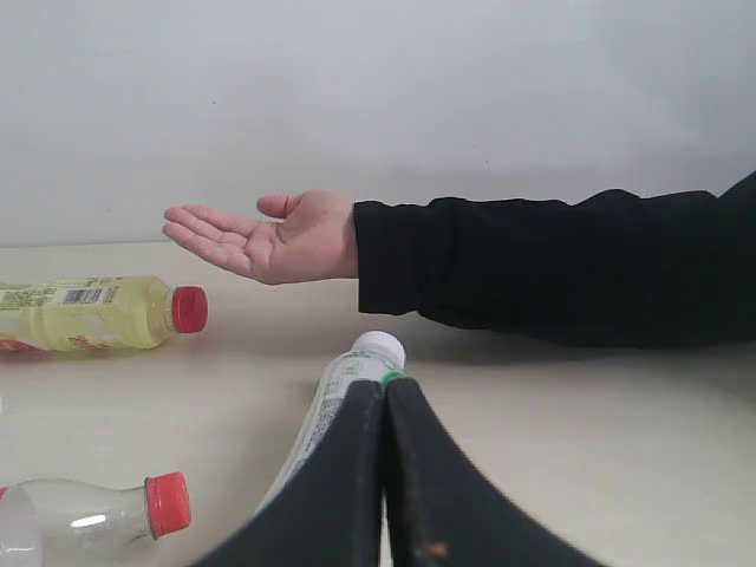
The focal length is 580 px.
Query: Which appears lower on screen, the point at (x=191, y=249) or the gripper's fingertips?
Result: The gripper's fingertips
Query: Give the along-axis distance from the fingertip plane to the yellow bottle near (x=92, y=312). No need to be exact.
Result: About 34 centimetres
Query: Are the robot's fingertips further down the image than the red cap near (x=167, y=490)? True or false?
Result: False
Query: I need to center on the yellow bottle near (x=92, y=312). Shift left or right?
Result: Left
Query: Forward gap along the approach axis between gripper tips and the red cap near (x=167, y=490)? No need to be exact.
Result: About 14 centimetres
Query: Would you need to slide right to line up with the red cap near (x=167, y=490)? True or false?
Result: False
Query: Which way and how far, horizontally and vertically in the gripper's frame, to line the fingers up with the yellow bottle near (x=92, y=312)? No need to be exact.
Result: Left 23 centimetres and down 13 centimetres
